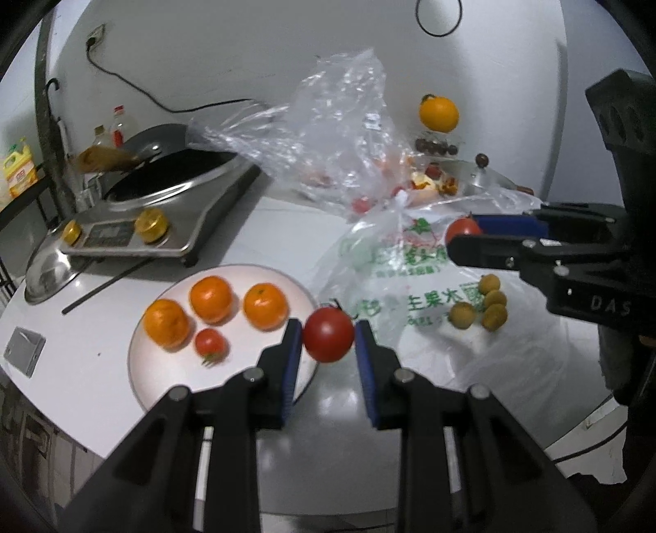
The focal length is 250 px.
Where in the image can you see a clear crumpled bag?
(340, 135)

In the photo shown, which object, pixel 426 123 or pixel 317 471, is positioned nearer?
pixel 317 471

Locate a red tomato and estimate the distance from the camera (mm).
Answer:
(328, 334), 113 mm

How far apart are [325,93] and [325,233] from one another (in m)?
0.205

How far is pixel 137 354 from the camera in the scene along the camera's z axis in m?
0.165

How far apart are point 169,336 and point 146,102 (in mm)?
726

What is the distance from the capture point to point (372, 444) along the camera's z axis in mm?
142

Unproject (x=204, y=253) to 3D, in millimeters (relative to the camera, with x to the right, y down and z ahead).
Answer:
(-174, -16, 327)

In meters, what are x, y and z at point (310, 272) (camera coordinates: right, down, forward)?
(-0.019, 0.010, 0.292)

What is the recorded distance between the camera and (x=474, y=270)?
0.936 ft

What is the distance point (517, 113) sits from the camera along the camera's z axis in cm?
51.5

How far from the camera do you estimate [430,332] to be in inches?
8.68

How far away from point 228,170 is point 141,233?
7.29 inches

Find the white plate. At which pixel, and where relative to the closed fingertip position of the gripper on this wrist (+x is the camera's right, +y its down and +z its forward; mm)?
(142, 361), offset (-162, 50, 34)

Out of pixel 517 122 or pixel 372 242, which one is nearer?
pixel 372 242

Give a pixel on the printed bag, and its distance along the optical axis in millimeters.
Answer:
(394, 279), 277 millimeters

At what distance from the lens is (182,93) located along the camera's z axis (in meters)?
0.486

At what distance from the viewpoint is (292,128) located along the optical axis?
0.317 meters

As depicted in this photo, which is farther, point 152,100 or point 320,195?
point 152,100

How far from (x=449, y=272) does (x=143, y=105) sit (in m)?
0.861

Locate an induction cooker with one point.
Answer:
[164, 205]

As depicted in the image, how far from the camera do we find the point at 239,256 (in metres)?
0.319
